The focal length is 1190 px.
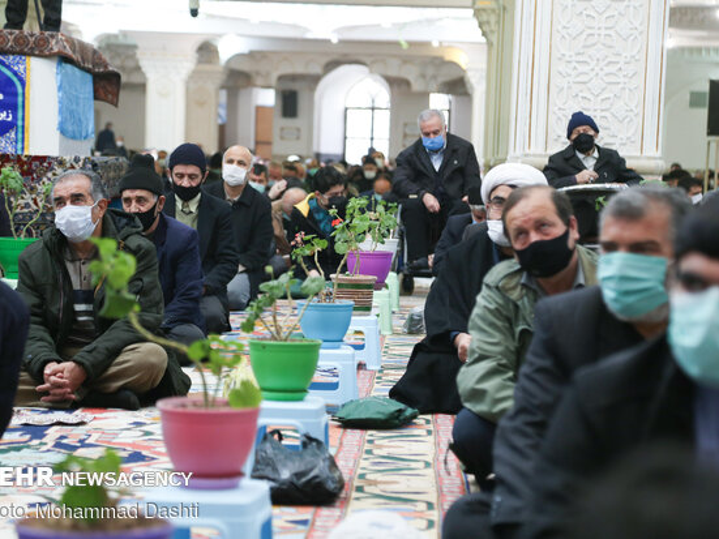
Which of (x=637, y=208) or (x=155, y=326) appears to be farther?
(x=155, y=326)

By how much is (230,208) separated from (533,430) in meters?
4.68

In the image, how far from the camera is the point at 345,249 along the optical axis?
6.40 m

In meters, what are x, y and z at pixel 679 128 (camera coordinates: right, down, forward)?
(5.80, -2.56, 21.64)

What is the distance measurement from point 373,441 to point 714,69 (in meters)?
17.9

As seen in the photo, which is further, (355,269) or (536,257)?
(355,269)

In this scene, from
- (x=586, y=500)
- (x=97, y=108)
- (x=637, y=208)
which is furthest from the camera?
(x=97, y=108)

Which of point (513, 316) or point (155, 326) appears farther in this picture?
point (155, 326)

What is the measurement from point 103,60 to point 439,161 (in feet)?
8.66

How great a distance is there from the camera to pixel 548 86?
8.52 metres

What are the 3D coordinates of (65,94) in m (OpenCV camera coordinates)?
(-1.76, -1.05, 7.13)

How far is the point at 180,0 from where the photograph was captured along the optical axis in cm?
2067

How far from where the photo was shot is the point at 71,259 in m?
4.70

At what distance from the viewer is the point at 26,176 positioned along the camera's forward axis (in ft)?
21.9

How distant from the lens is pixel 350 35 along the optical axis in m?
23.0

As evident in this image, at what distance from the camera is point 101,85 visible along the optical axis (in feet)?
26.5

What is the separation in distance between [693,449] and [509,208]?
1.45 meters

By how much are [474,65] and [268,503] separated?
20368 millimetres

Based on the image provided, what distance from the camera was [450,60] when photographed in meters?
23.7

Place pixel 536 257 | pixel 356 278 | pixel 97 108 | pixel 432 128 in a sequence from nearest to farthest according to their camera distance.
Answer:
pixel 536 257 → pixel 356 278 → pixel 432 128 → pixel 97 108

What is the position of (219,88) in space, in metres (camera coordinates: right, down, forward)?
(-3.04, -3.94, 25.87)

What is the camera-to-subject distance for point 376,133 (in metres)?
30.9

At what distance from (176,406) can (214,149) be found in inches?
897
